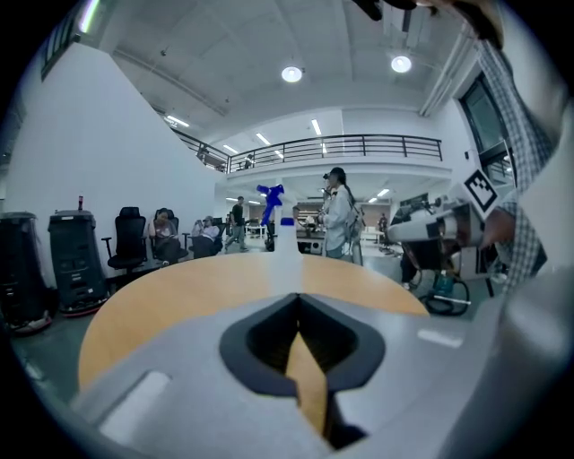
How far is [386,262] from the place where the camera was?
3122 millimetres

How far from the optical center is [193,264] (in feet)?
1.794

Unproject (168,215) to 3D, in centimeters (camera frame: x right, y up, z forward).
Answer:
(-176.8, 19.5, 158.7)

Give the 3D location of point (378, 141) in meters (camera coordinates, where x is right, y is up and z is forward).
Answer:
(2.354, 2.330, 2.831)

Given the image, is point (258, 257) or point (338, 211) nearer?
point (258, 257)

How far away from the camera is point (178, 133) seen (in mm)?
2442

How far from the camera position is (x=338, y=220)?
1401mm

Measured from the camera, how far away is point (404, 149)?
2.513 m

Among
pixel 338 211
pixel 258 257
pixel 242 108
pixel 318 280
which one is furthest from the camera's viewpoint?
pixel 242 108

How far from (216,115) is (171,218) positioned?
4.668 metres

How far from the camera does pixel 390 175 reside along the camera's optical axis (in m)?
2.724

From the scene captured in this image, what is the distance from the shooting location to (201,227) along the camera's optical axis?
2.142 meters

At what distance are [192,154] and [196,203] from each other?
0.921m

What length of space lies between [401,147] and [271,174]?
359.3cm

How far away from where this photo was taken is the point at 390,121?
2.685 m

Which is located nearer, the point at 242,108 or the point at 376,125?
the point at 376,125

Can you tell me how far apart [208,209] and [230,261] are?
7.884ft
